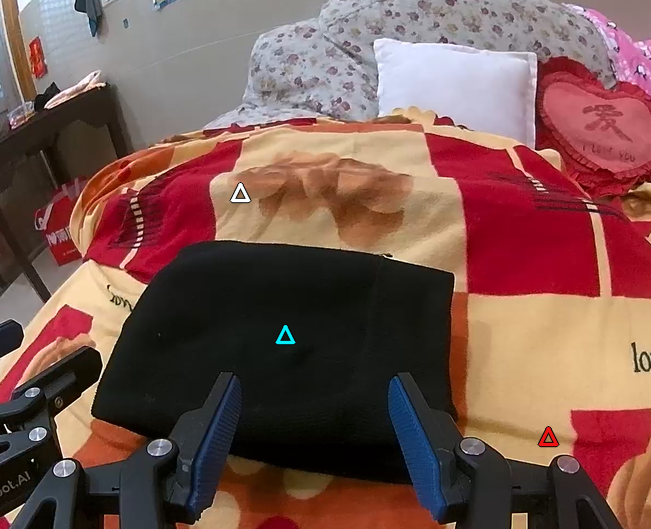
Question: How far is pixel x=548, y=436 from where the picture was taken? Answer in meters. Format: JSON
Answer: {"value_m": 0.162}

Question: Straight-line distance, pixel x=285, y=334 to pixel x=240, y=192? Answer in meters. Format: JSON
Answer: {"value_m": 0.194}

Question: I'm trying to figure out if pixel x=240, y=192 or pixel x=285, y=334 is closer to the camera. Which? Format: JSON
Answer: {"value": "pixel x=285, y=334"}

